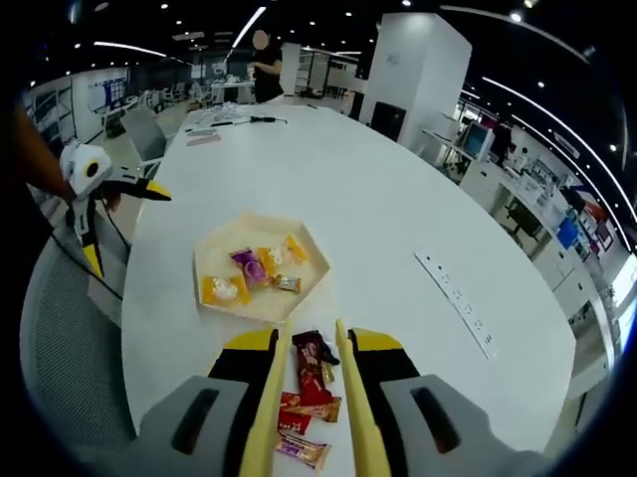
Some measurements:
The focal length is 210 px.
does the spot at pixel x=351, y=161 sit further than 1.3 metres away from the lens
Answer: No.
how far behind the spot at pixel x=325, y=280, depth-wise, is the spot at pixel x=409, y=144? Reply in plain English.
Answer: The distance from the camera to the spot at pixel x=409, y=144 minus the distance to the spot at pixel x=325, y=280 comes out to 2.13 metres.
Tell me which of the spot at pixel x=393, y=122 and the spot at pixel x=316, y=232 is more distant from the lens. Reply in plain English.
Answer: For the spot at pixel x=393, y=122 versus the spot at pixel x=316, y=232, the deeper object is the spot at pixel x=393, y=122.
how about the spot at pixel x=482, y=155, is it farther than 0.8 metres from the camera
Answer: Yes.
